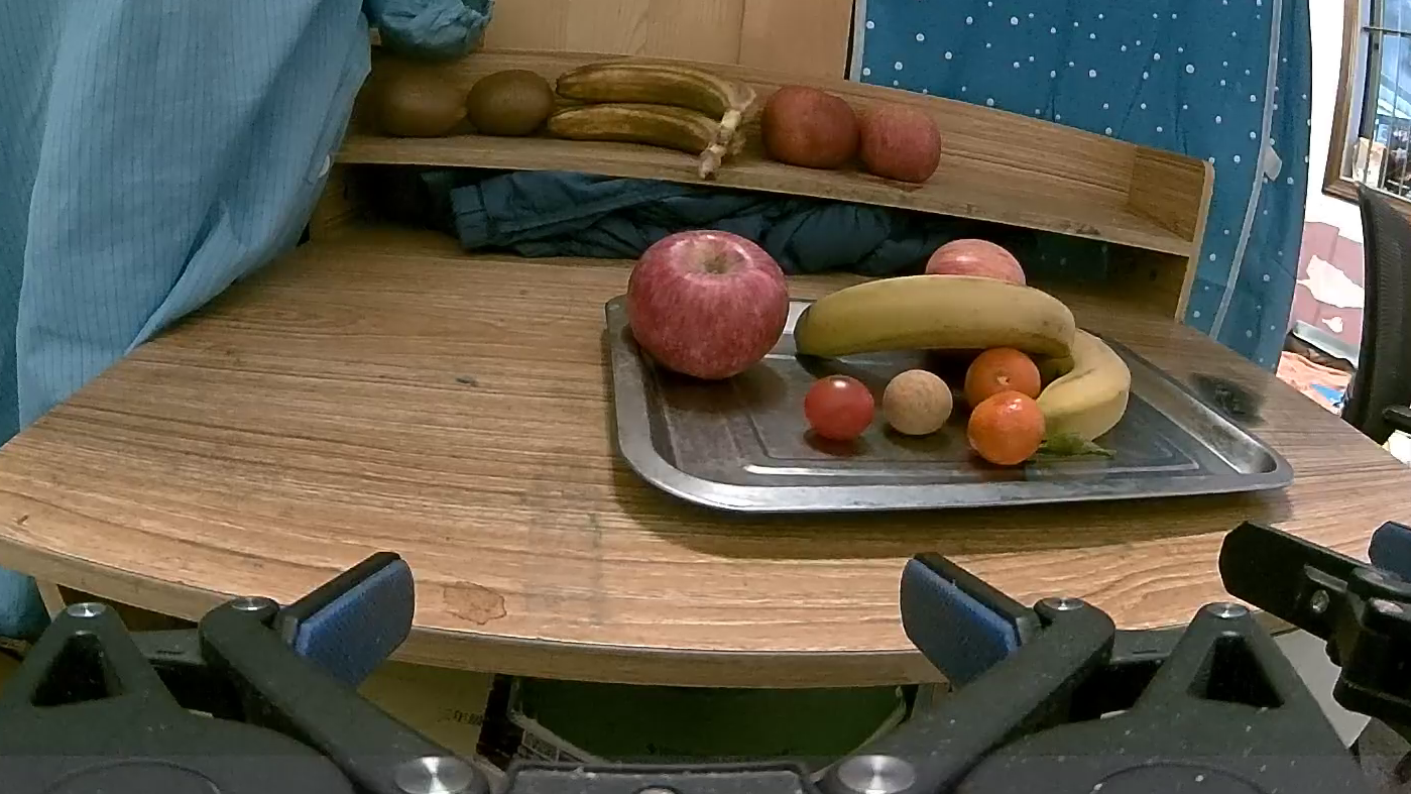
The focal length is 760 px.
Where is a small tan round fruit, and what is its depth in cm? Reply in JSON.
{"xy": [917, 402], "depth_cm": 27.6}
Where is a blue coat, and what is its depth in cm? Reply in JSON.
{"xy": [95, 67], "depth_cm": 24.1}
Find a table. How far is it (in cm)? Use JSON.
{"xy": [327, 430], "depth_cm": 24.1}
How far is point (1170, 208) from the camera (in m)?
0.522
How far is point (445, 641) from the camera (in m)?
0.163
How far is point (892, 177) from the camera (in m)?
0.518
